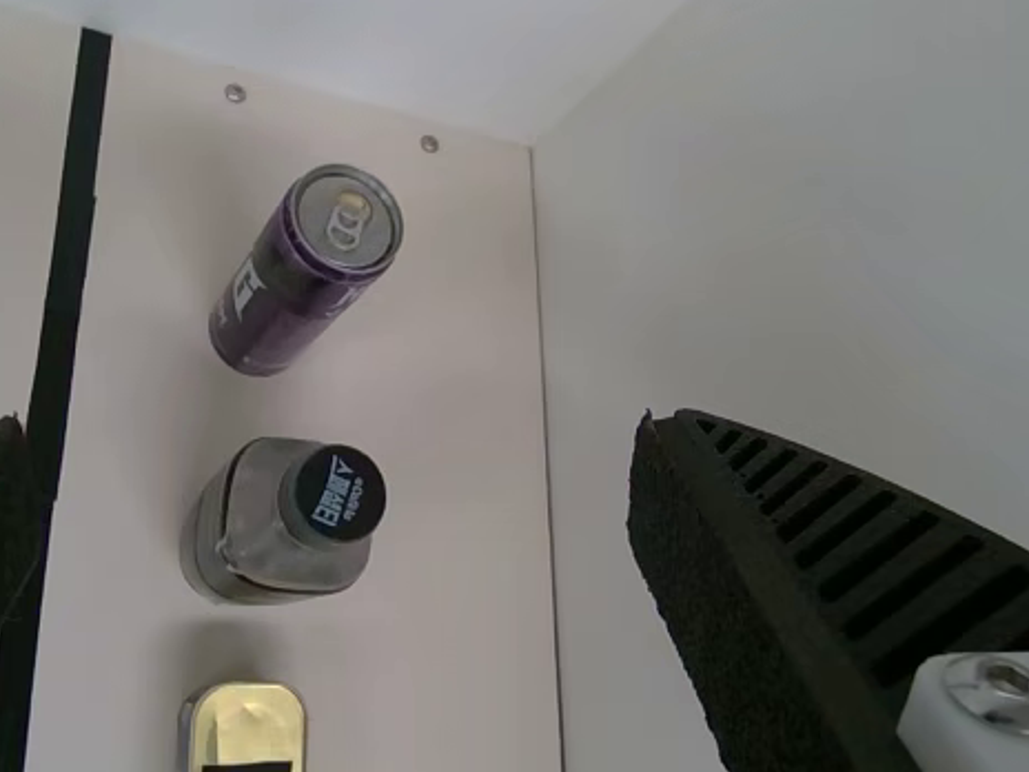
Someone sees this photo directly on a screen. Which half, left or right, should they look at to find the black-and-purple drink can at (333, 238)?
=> left
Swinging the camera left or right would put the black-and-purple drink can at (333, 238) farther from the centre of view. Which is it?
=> right
